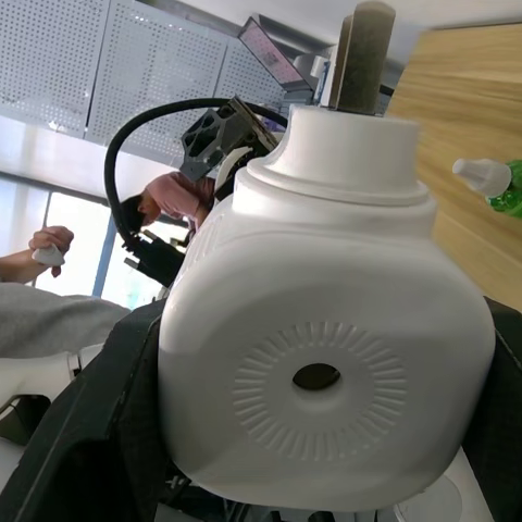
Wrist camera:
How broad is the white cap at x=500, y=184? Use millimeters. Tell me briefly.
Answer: The white cap at x=500, y=184 is approximately 24 mm in width.
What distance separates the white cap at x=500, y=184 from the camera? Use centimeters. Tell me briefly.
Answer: The white cap at x=500, y=184 has a depth from the camera of 31.3 cm.
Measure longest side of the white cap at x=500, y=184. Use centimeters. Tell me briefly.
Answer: Lengthwise, the white cap at x=500, y=184 comes in at around 4.0 cm.
